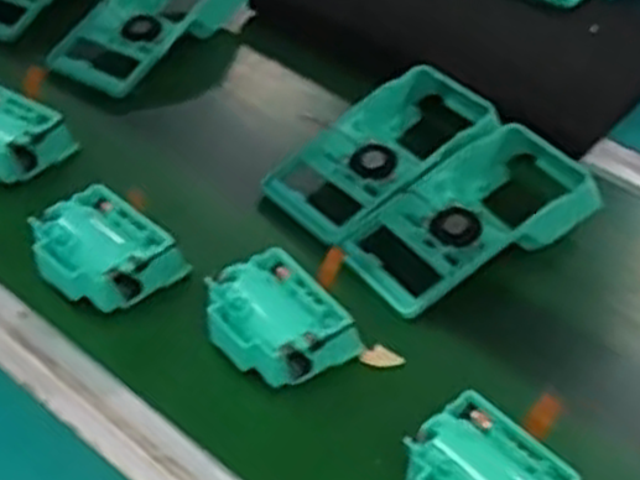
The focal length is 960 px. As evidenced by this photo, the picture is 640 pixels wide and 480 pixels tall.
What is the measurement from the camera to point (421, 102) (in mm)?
793

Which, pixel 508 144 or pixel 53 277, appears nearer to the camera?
pixel 53 277

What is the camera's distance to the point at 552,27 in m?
0.937

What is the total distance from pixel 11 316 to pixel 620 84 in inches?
24.55

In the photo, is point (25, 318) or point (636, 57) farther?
point (636, 57)

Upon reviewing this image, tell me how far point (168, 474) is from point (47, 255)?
0.160 m

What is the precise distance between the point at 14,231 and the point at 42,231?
5.6cm

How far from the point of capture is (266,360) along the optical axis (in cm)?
53.8

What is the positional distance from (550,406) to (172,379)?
217 mm

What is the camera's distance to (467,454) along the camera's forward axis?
1.641 feet

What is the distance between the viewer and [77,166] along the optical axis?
0.740 meters

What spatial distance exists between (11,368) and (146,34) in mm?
406

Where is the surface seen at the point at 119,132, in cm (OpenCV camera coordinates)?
(-16.6, -8.9, 79.0)

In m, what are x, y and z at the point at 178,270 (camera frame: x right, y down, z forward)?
(-0.090, 0.019, 0.613)

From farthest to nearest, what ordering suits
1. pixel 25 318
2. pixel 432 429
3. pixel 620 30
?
pixel 620 30
pixel 25 318
pixel 432 429

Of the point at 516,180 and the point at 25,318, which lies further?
the point at 516,180

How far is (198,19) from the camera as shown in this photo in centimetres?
86.6

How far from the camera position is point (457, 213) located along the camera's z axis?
0.676 m

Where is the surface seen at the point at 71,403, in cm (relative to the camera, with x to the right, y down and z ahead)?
(-13.8, 9.1, 53.7)

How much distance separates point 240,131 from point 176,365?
0.331m

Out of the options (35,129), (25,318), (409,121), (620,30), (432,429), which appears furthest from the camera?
(620,30)

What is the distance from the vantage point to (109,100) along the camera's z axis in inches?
31.27

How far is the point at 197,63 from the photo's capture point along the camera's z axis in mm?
877
